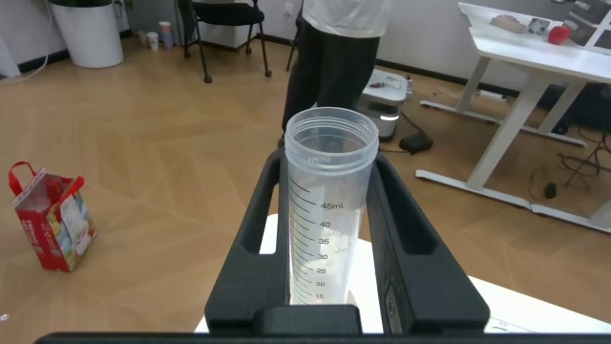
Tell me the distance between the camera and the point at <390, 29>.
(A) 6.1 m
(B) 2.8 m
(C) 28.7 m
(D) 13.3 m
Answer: B
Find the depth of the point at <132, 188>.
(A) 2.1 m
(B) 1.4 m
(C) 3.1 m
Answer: B
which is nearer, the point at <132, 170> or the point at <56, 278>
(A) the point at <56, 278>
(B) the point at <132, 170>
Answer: A
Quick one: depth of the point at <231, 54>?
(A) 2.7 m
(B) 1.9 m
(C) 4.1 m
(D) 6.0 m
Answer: A
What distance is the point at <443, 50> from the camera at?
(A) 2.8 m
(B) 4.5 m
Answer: A
